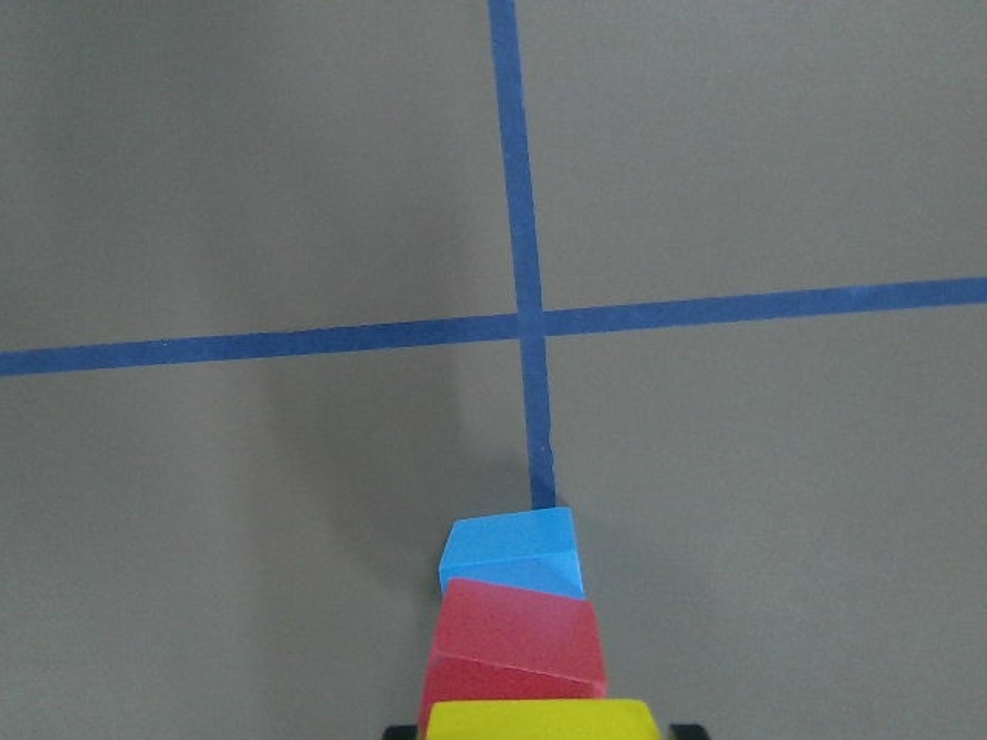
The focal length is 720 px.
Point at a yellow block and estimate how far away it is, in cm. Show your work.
Location: (540, 719)
Edges: (431, 719), (654, 719)
Size in pixels = 654 - 431 = 223 px
Real size: about 4.9 cm
Distance = focal length * real size / size in pixels = 720 * 4.9 / 223 = 15.8 cm
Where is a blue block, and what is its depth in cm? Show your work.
Location: (515, 552)
Edges: (443, 553), (577, 553)
Size in pixels = 577 - 443 = 134 px
Real size: about 4.8 cm
Distance = focal length * real size / size in pixels = 720 * 4.8 / 134 = 25.8 cm
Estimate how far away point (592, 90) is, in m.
0.27
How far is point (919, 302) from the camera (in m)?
0.27
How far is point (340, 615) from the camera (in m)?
0.30
